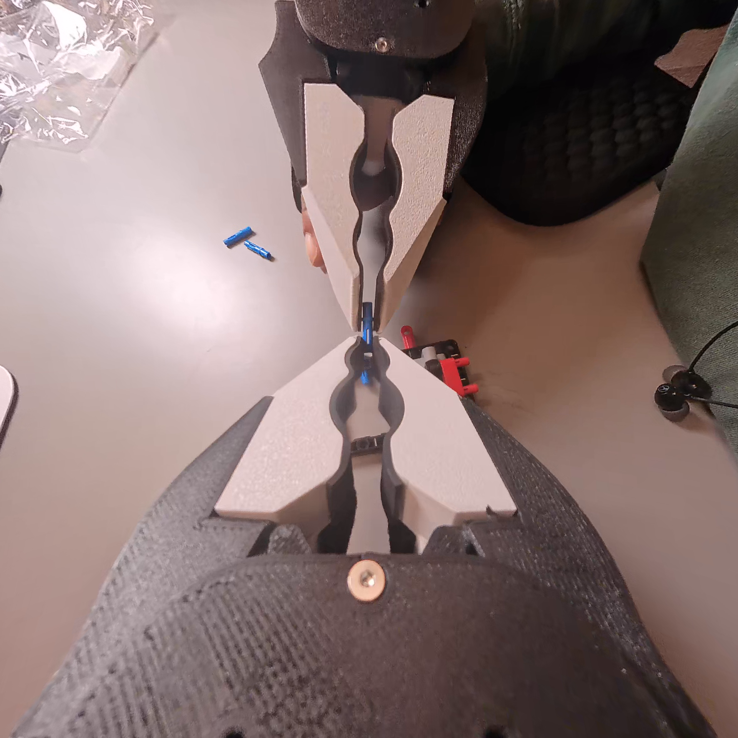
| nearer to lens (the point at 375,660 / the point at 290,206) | The point at 375,660. |
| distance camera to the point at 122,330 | 9 inches. |
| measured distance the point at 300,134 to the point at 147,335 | 7 inches. |
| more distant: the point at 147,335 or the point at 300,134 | The point at 147,335. |
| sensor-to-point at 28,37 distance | 12 inches. |
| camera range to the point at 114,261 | 10 inches. |
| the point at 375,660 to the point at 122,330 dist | 11 inches. |
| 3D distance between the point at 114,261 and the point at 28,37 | 12 inches. |
